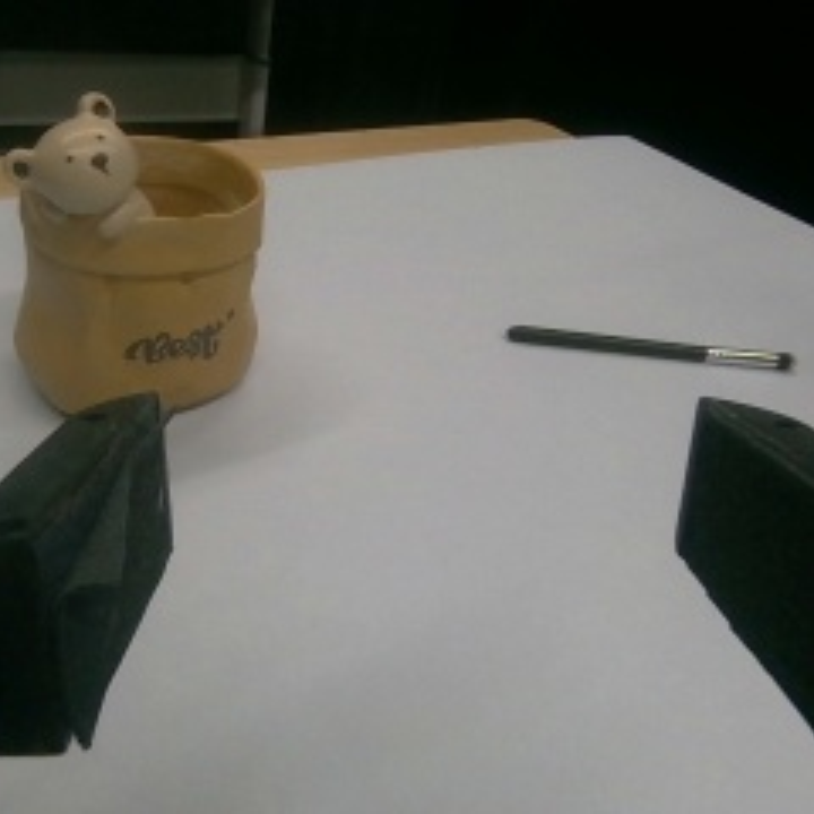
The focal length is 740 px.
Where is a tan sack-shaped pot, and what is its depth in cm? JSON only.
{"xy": [137, 276], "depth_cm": 22.3}
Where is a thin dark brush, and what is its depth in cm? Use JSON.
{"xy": [649, 347], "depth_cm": 35.9}
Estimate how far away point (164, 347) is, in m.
0.242
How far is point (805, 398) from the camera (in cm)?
35.7
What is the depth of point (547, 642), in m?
0.218
